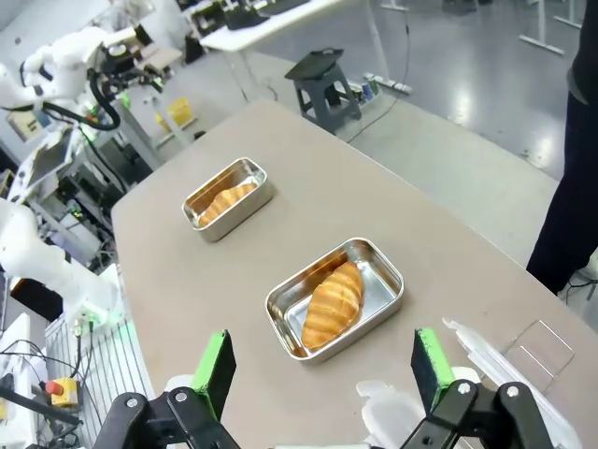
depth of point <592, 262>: 1.07 m.
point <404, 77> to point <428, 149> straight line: 0.91 m.
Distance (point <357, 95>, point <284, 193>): 1.93 m.
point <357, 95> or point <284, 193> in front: Point <284, 193>.
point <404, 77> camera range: 2.39 m.
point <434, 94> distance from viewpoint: 2.14 m.
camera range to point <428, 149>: 1.85 m.
